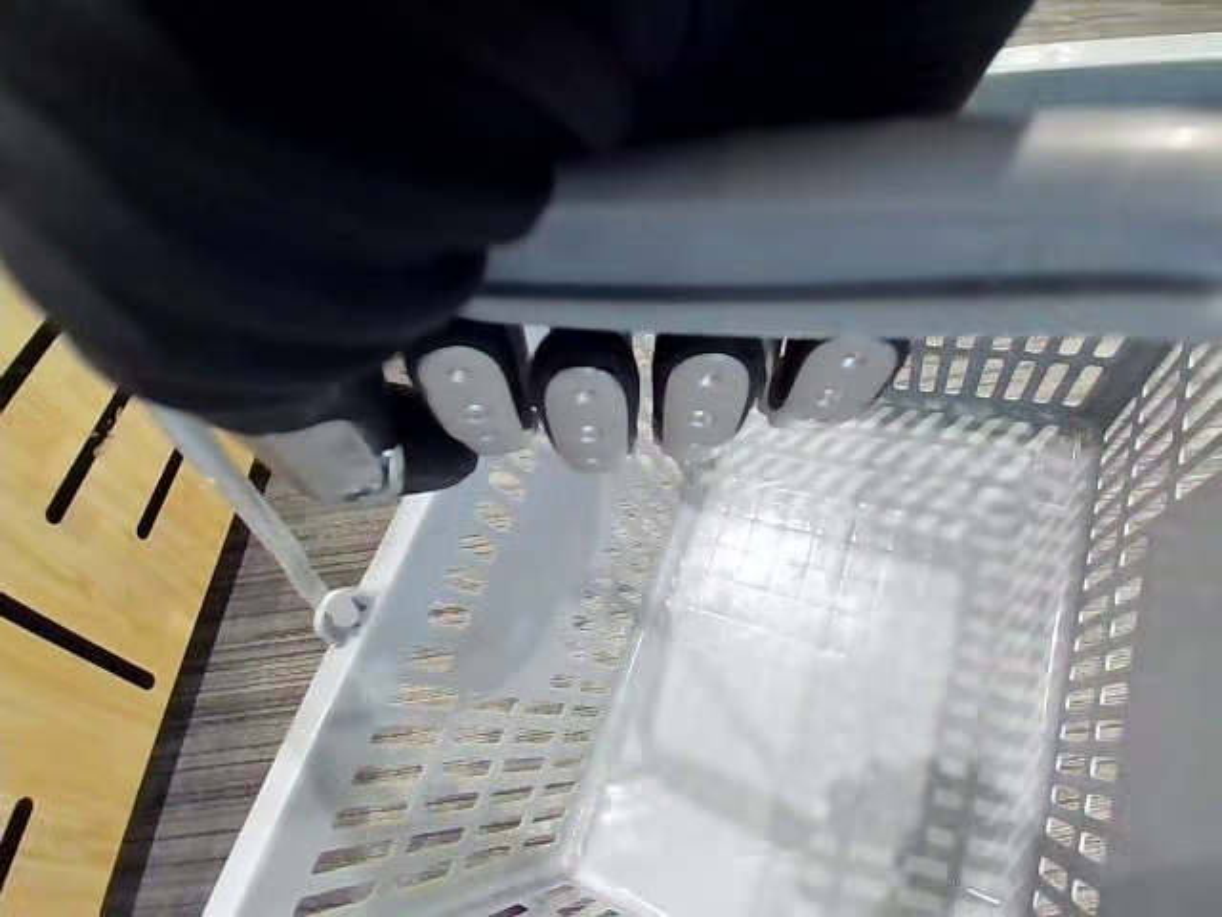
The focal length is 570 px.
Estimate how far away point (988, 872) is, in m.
0.262
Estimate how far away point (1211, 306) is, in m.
0.051
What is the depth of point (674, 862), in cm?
30.1
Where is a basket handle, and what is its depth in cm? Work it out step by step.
Location: (860, 228)
Edge pixels: (841, 130), (841, 333)
Span in the image = 333 - 130 = 203 px
Physical span ≈ 1.9 cm
Depth = focal length · physical span / span in the image = 570 · 1.9 / 203 = 5.3 cm
